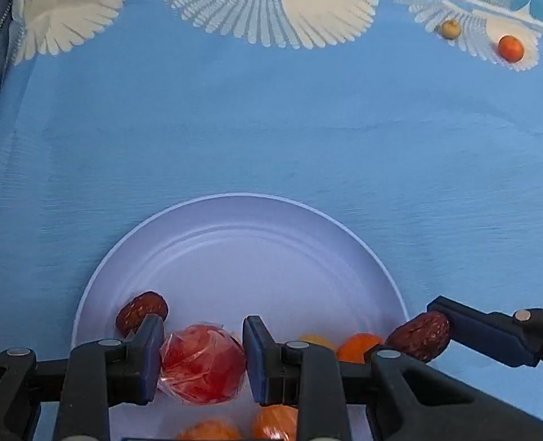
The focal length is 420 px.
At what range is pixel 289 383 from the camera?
10.1cm

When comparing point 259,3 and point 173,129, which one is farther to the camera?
point 259,3

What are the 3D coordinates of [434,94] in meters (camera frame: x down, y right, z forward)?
(-0.131, 0.175, 0.404)

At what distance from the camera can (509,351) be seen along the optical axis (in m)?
0.149

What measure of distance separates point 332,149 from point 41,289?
0.812 ft

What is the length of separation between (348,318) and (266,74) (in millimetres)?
236

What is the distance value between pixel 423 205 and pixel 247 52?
221mm

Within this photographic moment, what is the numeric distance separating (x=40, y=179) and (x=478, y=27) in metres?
0.579

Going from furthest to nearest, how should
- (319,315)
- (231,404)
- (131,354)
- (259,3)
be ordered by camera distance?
(259,3), (319,315), (231,404), (131,354)

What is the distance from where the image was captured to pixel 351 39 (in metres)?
0.430

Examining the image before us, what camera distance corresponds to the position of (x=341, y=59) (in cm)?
40.7

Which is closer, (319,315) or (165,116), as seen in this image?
(319,315)

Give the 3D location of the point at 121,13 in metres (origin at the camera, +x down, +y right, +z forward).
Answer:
(-0.231, -0.158, 0.400)

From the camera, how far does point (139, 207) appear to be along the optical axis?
0.284 m

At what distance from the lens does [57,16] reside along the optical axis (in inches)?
15.06

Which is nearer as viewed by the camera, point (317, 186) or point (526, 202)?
point (317, 186)

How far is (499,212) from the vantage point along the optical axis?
1.112 ft

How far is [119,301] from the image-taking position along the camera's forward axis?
23.4 centimetres

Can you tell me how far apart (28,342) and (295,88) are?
30.5cm

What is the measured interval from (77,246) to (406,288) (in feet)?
0.758

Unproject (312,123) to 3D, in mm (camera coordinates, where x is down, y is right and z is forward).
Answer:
(-83, 36, 354)

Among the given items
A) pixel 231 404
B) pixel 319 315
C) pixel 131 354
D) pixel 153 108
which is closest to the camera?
pixel 131 354

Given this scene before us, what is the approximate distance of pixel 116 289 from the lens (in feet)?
0.770
